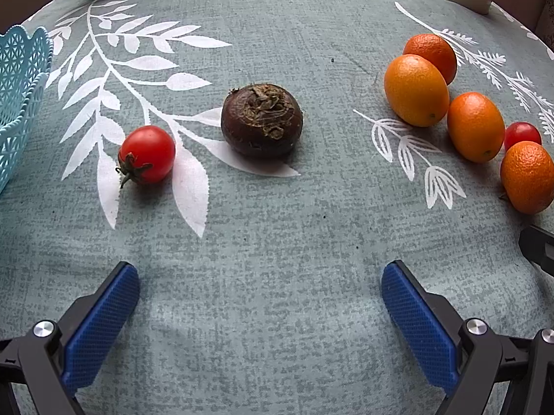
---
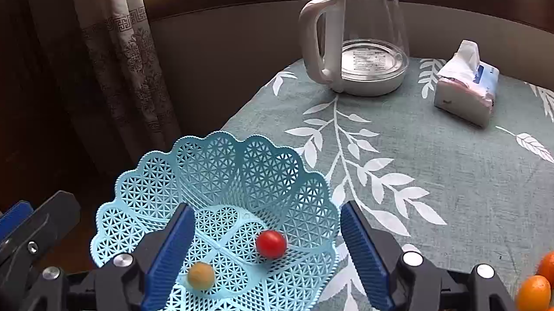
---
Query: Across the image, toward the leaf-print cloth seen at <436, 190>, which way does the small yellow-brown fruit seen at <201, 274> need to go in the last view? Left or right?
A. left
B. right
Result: B.
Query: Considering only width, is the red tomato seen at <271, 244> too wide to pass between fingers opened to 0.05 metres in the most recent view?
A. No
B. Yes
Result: A.
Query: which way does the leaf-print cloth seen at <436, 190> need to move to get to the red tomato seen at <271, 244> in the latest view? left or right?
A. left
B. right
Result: A.
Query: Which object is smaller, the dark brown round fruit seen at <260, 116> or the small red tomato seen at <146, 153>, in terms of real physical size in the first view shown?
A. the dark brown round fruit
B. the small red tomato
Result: B.
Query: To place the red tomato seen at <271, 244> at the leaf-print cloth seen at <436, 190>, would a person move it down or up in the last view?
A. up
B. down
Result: A.
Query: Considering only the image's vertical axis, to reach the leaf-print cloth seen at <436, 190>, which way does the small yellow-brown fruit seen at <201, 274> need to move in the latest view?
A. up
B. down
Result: A.
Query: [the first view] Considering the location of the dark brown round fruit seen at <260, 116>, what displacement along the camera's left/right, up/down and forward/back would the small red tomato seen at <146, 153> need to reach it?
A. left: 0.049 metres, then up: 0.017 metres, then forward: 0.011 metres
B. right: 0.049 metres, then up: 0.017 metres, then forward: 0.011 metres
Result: B.
